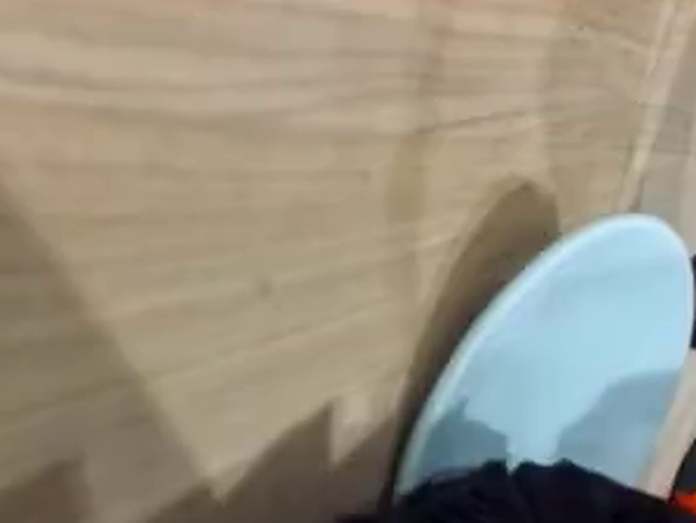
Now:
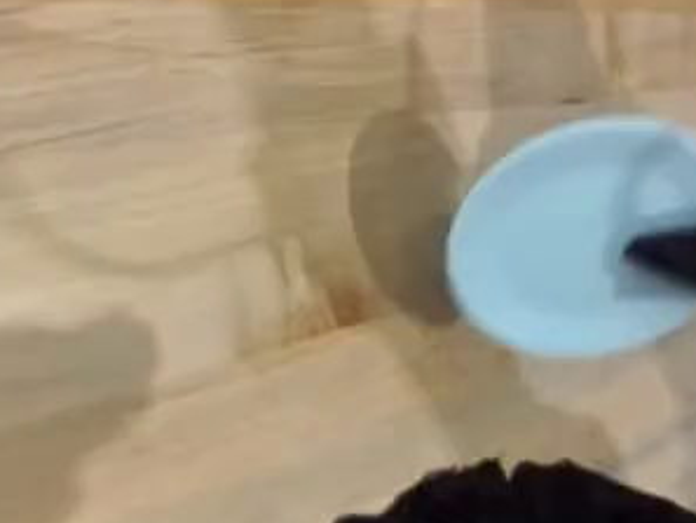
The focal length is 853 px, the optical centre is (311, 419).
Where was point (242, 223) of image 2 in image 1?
hidden
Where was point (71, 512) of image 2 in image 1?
out of view
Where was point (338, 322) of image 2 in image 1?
hidden
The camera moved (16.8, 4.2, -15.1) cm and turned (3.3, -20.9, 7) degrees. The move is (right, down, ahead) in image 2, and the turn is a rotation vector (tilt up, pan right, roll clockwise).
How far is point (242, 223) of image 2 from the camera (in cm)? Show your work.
Same point in image 1: hidden, so can't triangulate
Estimated depth ≈ 34.9 cm
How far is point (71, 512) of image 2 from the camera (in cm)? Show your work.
Same point in image 1: out of view, so can't triangulate
Estimated depth ≈ 32.5 cm
